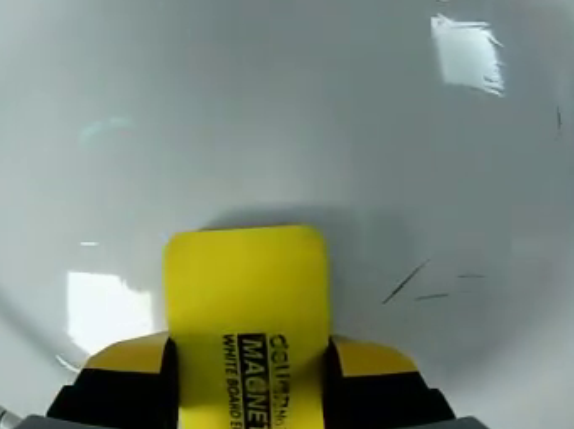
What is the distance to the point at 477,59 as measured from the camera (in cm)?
14.4

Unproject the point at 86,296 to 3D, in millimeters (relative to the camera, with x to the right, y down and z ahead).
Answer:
(-78, 34, 122)

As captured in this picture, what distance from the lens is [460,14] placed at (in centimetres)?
14.6

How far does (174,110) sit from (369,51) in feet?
0.285

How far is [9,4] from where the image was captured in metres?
0.129

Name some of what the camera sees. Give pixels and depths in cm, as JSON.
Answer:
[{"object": "yellow eraser", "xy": [246, 364], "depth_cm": 9.6}, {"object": "whiteboard", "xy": [211, 61], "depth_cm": 13.4}]

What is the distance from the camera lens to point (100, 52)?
0.131m

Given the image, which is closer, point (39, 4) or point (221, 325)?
point (221, 325)

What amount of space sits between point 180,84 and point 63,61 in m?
0.063

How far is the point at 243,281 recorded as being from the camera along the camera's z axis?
100mm

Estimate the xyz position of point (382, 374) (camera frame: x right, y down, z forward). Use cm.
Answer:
(2.5, 4.2, 8.3)

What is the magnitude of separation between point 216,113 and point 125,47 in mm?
54

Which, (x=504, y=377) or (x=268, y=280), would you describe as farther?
(x=504, y=377)

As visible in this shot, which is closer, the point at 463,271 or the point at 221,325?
the point at 221,325

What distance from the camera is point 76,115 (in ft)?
0.419

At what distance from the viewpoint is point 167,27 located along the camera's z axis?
134mm

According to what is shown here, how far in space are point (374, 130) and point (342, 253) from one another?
50mm

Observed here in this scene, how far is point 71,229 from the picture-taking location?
0.124 meters
